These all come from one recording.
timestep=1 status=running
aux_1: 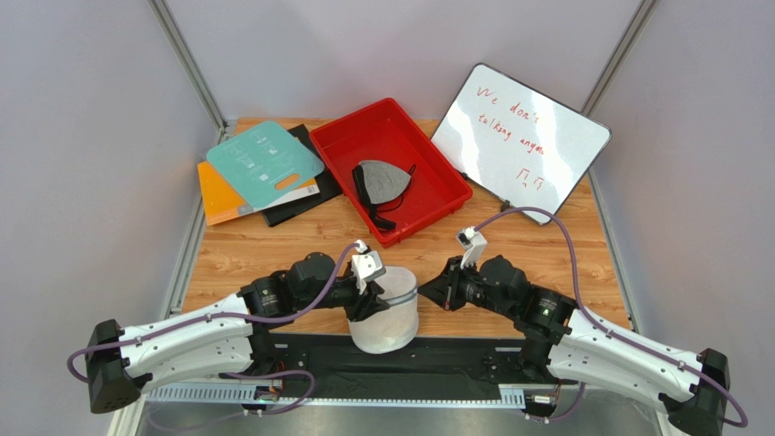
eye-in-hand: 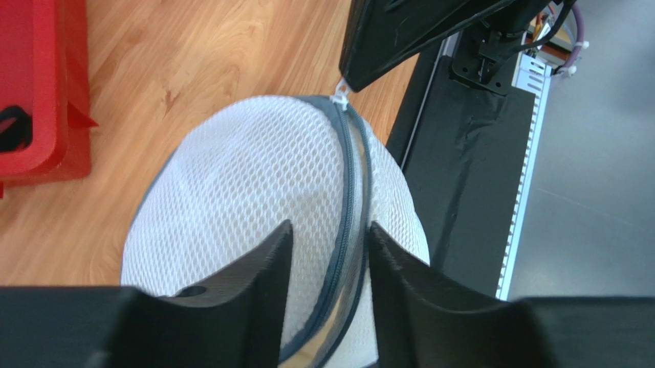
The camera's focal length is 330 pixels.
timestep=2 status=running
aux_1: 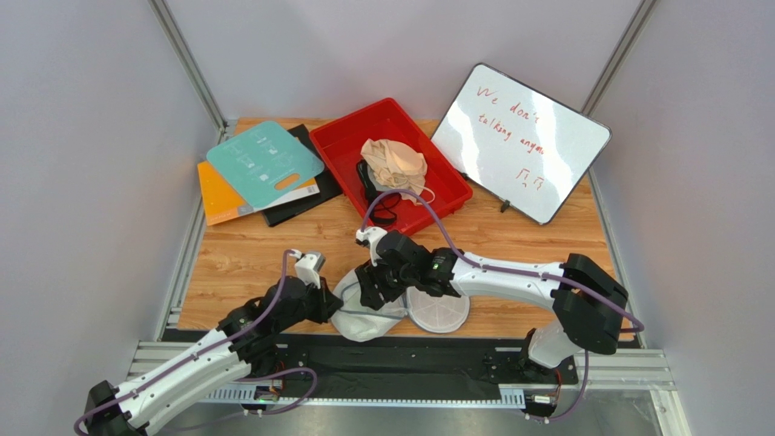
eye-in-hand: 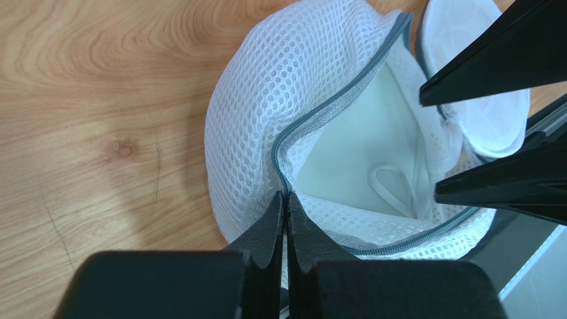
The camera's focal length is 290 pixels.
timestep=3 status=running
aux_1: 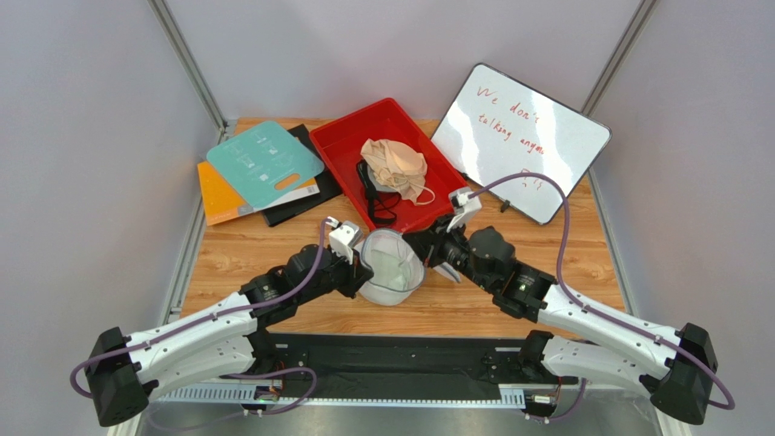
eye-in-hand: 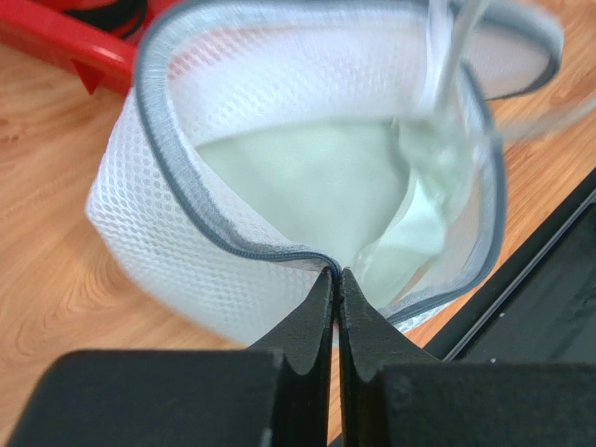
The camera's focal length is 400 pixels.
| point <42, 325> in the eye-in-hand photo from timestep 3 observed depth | 9.4 in |
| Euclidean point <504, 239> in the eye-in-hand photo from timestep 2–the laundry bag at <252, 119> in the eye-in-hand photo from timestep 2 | 12.4 in |
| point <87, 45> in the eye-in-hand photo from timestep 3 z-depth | 7.7 in |
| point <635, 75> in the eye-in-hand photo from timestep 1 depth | 15.9 in |
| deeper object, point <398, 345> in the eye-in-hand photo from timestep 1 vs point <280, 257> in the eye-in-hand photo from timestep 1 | Point <280, 257> in the eye-in-hand photo from timestep 1 |
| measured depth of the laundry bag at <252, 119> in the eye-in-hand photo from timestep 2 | 5.1 in |
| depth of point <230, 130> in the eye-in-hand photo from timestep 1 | 7.2 in |
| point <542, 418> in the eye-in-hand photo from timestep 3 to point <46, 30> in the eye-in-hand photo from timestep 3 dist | 9.2 in |
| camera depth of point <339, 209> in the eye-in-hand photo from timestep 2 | 6.2 in |
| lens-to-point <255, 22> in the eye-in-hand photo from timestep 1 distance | 13.4 in |
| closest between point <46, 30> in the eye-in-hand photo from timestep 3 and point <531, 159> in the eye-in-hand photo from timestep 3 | Point <46, 30> in the eye-in-hand photo from timestep 3 |
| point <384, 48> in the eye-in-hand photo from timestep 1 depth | 5.8 in |
